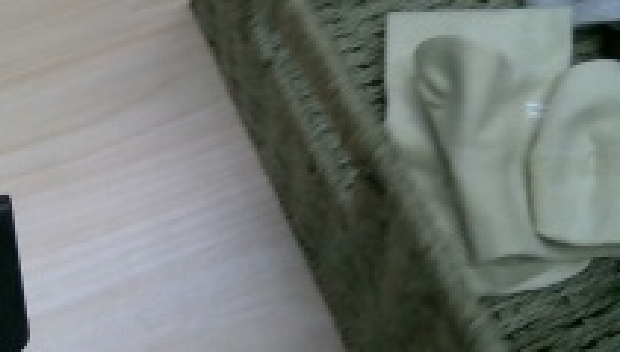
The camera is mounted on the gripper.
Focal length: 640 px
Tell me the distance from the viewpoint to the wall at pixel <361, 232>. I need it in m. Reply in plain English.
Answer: The wall at pixel <361, 232> appears at a camera distance of 0.173m.
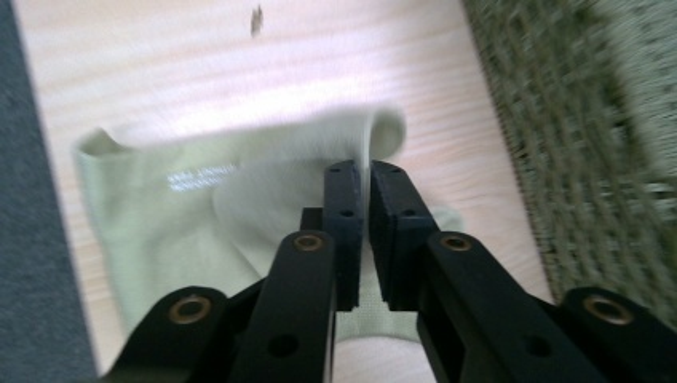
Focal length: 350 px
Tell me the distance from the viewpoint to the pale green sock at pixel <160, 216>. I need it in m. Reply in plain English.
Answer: The pale green sock at pixel <160, 216> appears at a camera distance of 0.162m.
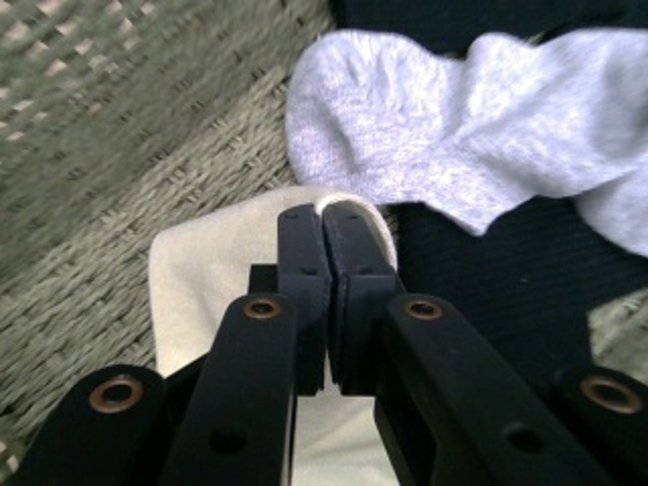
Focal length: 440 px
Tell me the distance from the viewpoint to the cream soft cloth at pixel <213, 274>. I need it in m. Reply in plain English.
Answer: The cream soft cloth at pixel <213, 274> appears at a camera distance of 0.150m.
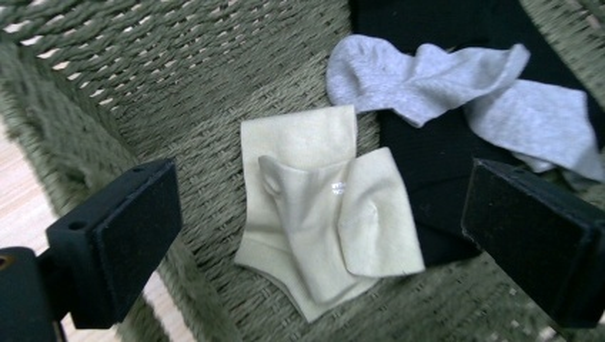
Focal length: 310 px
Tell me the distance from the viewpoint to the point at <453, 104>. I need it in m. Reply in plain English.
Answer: The point at <453, 104> appears at a camera distance of 0.203m.
